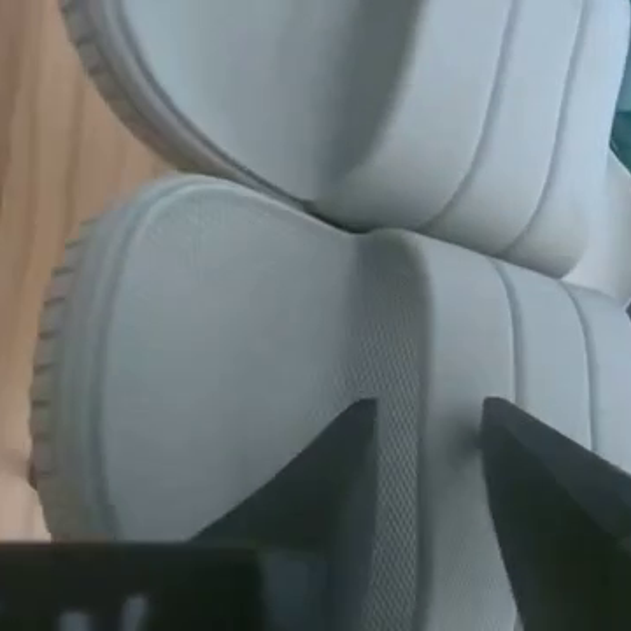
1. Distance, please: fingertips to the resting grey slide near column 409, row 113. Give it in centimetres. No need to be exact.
6
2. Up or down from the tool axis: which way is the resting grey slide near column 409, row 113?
up
